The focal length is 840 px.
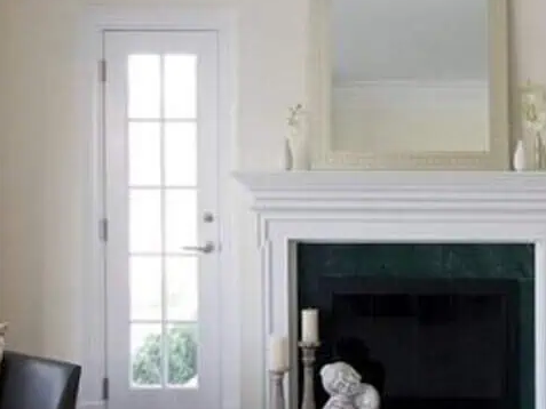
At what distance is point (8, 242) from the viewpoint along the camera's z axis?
4.63 metres

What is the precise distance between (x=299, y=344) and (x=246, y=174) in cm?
86

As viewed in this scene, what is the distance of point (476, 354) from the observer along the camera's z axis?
412cm

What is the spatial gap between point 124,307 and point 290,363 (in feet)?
3.41

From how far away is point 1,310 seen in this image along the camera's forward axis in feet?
15.2

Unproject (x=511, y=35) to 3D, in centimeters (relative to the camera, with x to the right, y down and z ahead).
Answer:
(118, -84, 408)

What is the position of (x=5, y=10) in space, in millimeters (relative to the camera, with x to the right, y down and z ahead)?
(-1409, -1026, 4626)

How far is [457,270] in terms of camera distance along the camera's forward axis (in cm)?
408

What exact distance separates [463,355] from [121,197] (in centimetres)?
198

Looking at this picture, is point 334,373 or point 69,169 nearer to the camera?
point 334,373

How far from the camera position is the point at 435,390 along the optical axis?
4.14 metres

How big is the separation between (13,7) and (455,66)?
7.73 ft

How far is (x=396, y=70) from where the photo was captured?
407 cm

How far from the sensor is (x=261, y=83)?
165 inches

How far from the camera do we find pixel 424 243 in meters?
4.08

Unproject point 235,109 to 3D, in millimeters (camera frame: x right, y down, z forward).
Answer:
(-192, -494, 4392)

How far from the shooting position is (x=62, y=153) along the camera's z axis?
4604mm

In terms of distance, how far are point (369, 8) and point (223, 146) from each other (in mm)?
1061

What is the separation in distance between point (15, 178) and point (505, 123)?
2.58 metres

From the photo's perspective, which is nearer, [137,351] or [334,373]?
[334,373]
